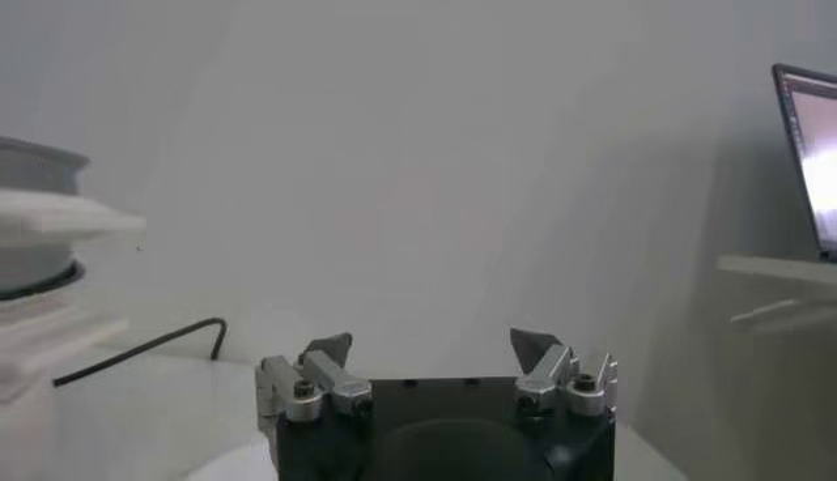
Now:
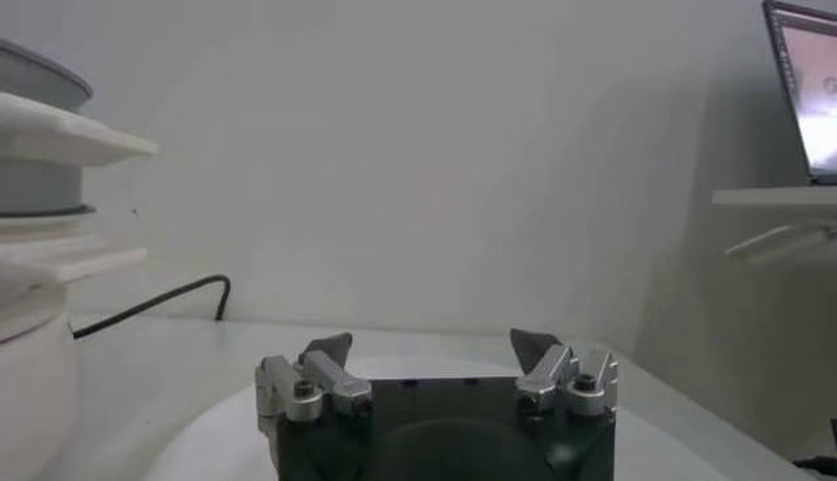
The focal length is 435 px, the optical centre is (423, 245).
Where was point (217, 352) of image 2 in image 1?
[206, 399]
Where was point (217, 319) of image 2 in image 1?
[213, 359]
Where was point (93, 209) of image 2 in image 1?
[82, 273]
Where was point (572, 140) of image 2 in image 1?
[575, 196]
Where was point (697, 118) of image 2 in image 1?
[705, 178]
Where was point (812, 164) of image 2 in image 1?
[823, 235]
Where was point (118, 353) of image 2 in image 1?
[107, 396]
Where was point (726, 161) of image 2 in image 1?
[734, 223]
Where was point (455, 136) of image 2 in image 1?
[458, 188]
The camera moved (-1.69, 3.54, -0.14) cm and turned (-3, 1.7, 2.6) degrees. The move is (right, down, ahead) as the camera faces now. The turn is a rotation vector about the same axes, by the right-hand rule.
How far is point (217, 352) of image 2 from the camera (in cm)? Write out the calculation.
Same point in image 1: (206, 399)
Lens distortion: small
Without the rotation = (206, 399) rotated by (3, -1.7, -2.6) degrees = (200, 386)
Parallax in y = 386 − 352 = 34 px
Pixels from centre = 386 − 245 = 141 px
Depth = (focal length × move down − pixels from centre × move ahead) / parallax = (435 × 3.54 − 141 × (-0.14)) / 34 = (1539.9 − (-19.74)) / 34 = 1559.64 / 34 = 45.9 cm
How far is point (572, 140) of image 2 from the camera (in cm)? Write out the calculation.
Same point in image 1: (575, 196)
Lens distortion: small
Without the rotation = (575, 196) rotated by (3, -1.7, -2.6) degrees = (559, 167)
Parallax in y = 167 − 140 = 27 px
Pixels from centre = 167 − 245 = -78 px
Depth = (focal length × move down − pixels from centre × move ahead) / parallax = (435 × 3.54 − (-78) × (-0.14)) / 27 = (1539.9 − 10.92) / 27 = 1528.98 / 27 = 56.6 cm
